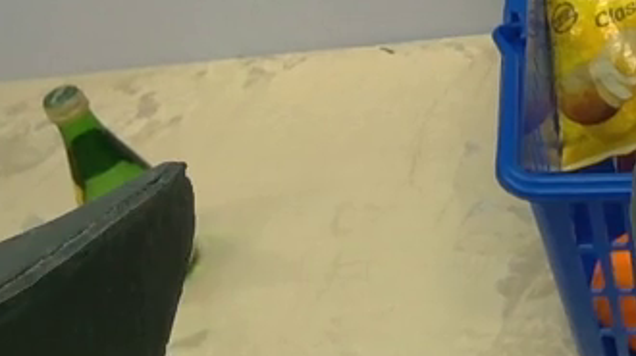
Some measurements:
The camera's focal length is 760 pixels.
The left-right offset of the blue basket at (x=556, y=191) with respect to the end effector is 2.5 inches right.
